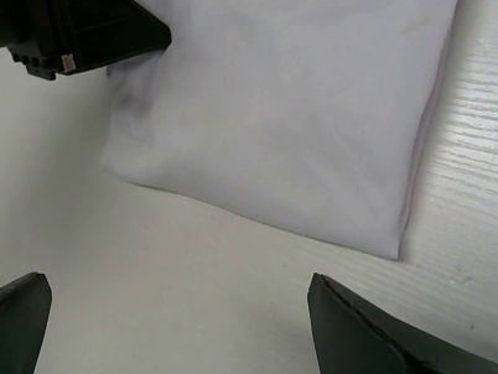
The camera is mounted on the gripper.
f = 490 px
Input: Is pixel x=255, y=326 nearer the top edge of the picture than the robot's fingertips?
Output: no
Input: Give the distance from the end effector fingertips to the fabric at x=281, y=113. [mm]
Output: 180
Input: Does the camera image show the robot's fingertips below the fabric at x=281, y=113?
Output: yes
